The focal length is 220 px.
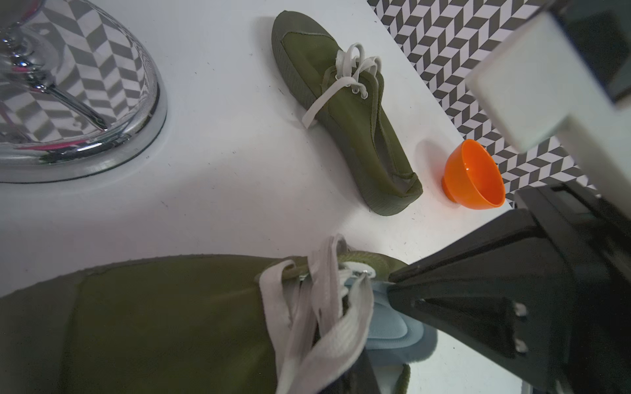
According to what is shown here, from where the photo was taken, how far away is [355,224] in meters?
0.265

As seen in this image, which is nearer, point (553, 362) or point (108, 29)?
point (553, 362)

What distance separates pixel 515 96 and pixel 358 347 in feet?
0.314

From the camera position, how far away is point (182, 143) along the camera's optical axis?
19.7cm

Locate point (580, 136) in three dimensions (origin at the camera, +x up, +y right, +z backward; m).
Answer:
(0.020, 0.075, -0.066)

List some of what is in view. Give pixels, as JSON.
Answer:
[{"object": "blue insole", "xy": [391, 331]}]

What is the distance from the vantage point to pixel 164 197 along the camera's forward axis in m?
0.176

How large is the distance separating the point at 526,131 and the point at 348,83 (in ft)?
0.685

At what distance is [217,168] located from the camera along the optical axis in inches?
8.08

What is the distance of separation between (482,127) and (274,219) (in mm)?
505

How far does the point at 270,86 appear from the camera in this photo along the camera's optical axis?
0.270 m

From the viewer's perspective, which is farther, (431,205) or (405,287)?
(431,205)

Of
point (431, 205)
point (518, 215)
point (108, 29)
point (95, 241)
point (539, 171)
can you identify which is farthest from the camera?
point (539, 171)

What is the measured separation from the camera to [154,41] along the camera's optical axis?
216 mm

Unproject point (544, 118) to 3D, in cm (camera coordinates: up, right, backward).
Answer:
(2.6, 6.7, -6.9)

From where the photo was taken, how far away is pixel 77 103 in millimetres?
149

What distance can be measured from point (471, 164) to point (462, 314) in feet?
1.068

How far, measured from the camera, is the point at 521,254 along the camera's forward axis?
9.0cm
